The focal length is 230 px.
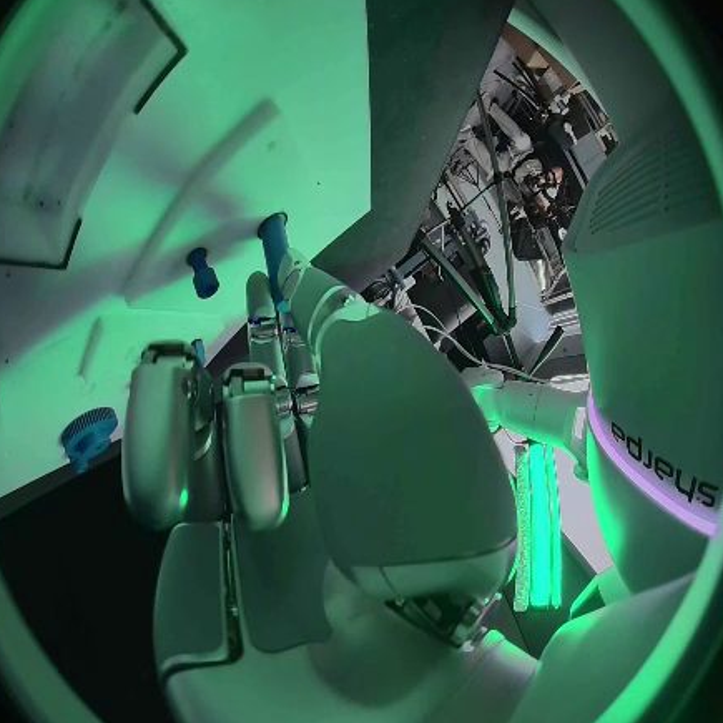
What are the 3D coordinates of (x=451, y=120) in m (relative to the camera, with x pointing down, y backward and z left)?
(-0.188, -0.161, -0.093)

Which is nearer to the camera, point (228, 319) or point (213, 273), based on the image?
point (213, 273)

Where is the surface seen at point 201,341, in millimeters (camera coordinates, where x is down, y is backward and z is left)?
(-14, -173, 146)

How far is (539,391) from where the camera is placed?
1.201ft

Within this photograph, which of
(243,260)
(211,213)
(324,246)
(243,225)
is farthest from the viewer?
(324,246)

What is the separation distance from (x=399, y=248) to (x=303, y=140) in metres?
0.432

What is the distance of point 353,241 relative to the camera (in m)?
0.277

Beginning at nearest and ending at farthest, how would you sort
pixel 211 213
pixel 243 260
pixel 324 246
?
pixel 211 213 → pixel 243 260 → pixel 324 246

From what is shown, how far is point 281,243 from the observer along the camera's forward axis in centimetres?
12.2

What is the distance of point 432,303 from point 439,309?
0.203ft

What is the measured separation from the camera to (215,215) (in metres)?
0.088

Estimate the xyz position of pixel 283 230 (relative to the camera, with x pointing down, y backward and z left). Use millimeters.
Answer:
(-65, -123, 48)

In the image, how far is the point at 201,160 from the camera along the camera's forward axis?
6.3 centimetres

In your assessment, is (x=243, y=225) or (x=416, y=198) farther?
(x=416, y=198)

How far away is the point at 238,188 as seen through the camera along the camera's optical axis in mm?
87

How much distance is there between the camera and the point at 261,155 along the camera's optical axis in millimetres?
82

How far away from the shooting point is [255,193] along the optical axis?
98 mm

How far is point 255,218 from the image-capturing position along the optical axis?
113 mm

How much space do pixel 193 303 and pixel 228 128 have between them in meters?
0.105

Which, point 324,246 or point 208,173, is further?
point 324,246

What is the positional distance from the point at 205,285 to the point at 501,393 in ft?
1.699

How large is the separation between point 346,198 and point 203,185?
130 millimetres
